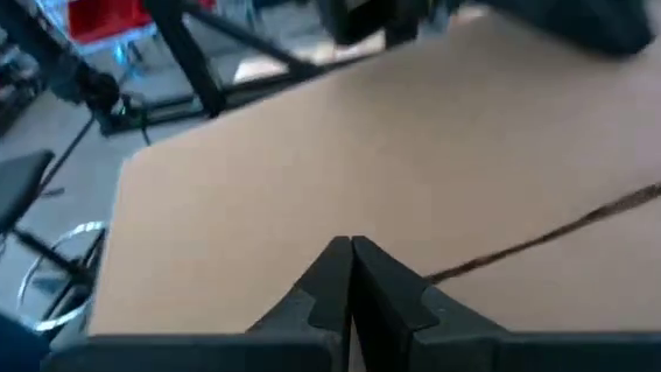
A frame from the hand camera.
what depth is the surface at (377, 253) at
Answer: 9.0cm
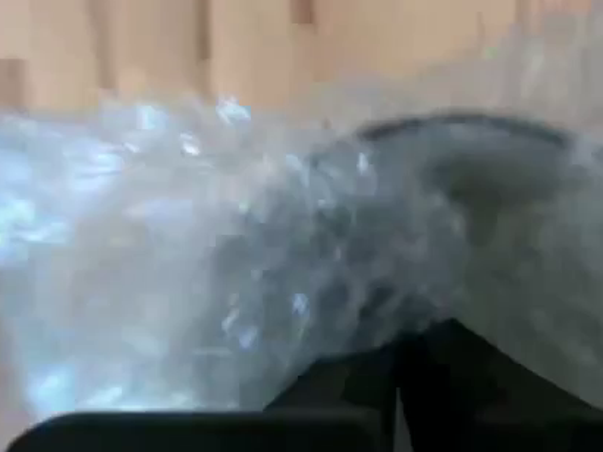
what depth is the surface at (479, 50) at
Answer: 17.1cm
